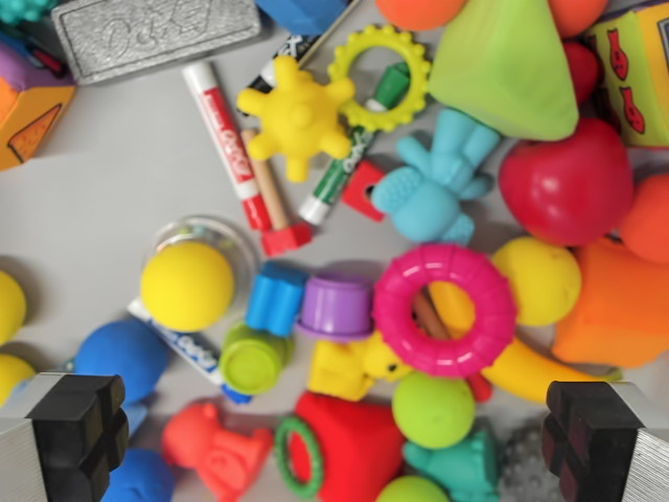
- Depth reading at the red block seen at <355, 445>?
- Maybe 0.395m.
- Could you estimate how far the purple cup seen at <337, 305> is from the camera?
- Roughly 0.366m from the viewpoint.
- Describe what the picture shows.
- A two-fingered gripper is over a grey surface scattered with colourful toys, balls, markers and toy fruit.
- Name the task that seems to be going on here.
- Picking up cluttered toys
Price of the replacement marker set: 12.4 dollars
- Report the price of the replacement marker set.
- The replacement marker set costs 12.4 dollars.
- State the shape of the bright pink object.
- A ring
